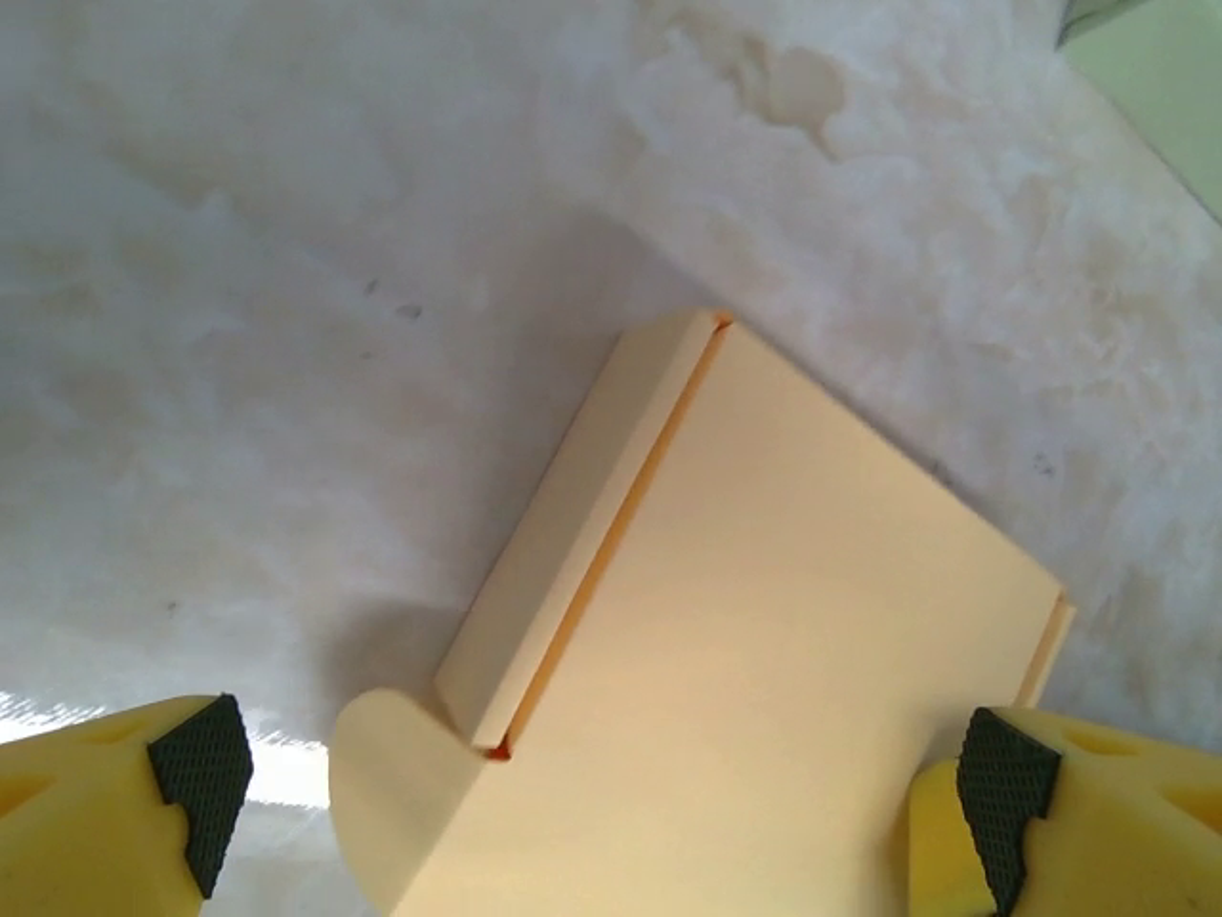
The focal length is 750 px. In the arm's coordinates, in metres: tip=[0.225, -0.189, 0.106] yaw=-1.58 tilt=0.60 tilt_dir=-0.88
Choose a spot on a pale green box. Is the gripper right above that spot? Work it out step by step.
Pale green box: at (1152, 52)
Going straight down, the gripper lands at: (417, 580)
Offset right in the picture ~ 0.238 m
Offset up in the picture ~ 0.159 m
Picture right, in the arm's axes = (cos(yaw), sin(yaw)) = (cos(-1.58), sin(-1.58)) = (-0.009, -1.000)
Picture up, in the arm's axes = (-sin(yaw), cos(yaw)) = (1.000, -0.009)
Move = offset right * picture right + offset up * picture up = 0.238 * (-0.009, -1.000) + 0.159 * (1.000, -0.009) = (0.157, -0.239) m
Goal = tip + move = (0.225, -0.189) + (0.157, -0.239) = (0.382, -0.428) m
Distance to move = sqrt(0.157**2 + (-0.239)**2) = 0.286 m
Lined up (within 0.02 m)? 0.286 >= 0.02, so no
